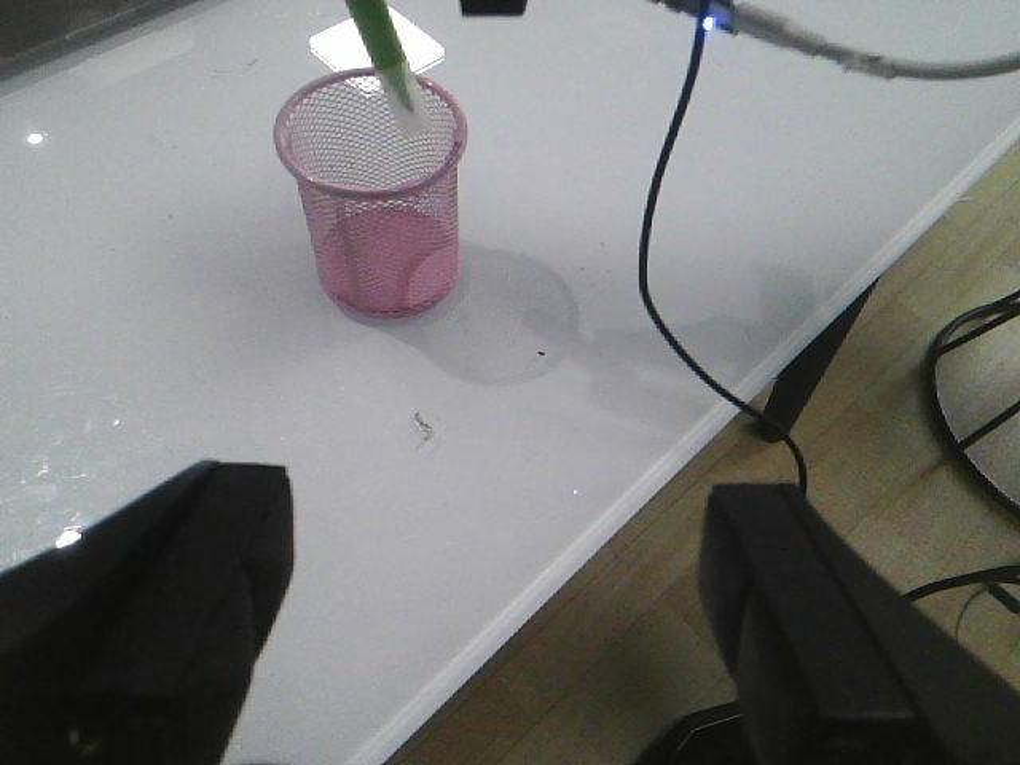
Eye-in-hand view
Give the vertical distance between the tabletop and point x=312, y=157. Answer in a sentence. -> It's 3.0 inches up.
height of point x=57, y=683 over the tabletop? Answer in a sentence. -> Its height is 10.8 inches.
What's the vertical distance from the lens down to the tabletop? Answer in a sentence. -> It's 13.8 inches up.
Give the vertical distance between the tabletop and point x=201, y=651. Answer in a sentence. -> Its height is 10.7 inches.
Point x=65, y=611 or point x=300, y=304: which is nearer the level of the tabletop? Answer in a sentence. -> It's point x=300, y=304.
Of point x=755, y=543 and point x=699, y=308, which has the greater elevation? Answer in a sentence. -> Point x=755, y=543 is higher.
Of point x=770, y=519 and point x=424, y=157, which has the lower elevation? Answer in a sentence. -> Point x=424, y=157 is lower.
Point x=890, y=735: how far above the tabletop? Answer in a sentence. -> Its height is 10.9 inches.
